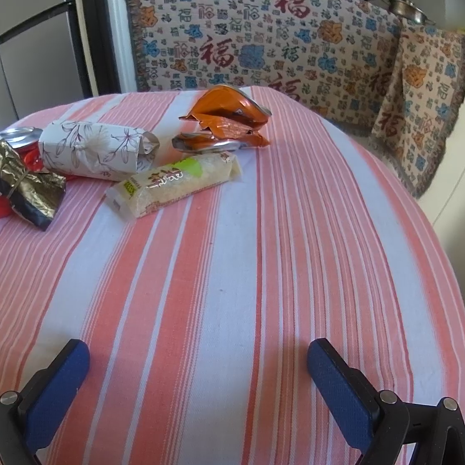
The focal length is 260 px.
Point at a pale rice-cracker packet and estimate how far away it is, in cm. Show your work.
Location: (175, 181)
Edge pixels: (166, 164), (180, 199)
Apparent span = sqrt((180 - 166)^2 + (199 - 164)^2) = 38 px
True span ≈ 2.4 cm
Depth = focal length * true span / apparent span = 260 * 2.4 / 38 = 16.4 cm
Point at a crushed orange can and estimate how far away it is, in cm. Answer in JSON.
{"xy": [225, 118], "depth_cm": 15.7}
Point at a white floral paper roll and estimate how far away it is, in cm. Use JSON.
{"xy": [95, 150], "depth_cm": 14.5}
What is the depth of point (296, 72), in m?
0.639
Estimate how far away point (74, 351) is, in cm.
9.2
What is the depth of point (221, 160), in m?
0.164
